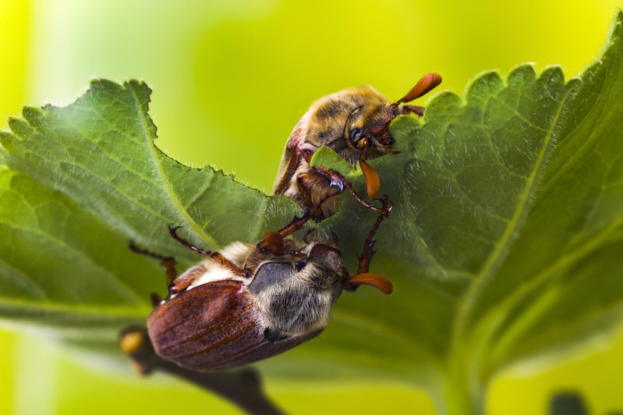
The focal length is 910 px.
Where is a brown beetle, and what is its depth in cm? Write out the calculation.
Position in the image: (249, 301)
Edge pixels: (121, 339), (368, 266)
Size in the image = √((368 - 121)² + (339 - 266)²) = 258 px
True size ≈ 2.6 cm
Distance from the camera = focal length · true size / size in the image = 910 · 2.6 / 258 = 9.2 cm
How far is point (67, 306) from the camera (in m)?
0.10
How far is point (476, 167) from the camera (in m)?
0.08
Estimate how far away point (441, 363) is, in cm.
10.9
